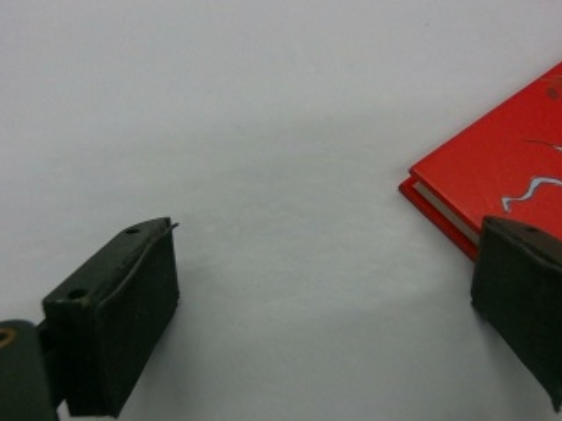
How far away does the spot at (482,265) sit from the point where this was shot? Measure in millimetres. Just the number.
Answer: 82
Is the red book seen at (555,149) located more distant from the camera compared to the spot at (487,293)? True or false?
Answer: True.
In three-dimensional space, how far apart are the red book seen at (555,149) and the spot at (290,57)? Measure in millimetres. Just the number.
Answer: 95
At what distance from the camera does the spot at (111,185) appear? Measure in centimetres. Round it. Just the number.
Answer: 12
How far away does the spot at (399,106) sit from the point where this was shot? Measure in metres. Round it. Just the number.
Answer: 0.13
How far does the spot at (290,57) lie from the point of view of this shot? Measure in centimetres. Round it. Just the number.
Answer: 15
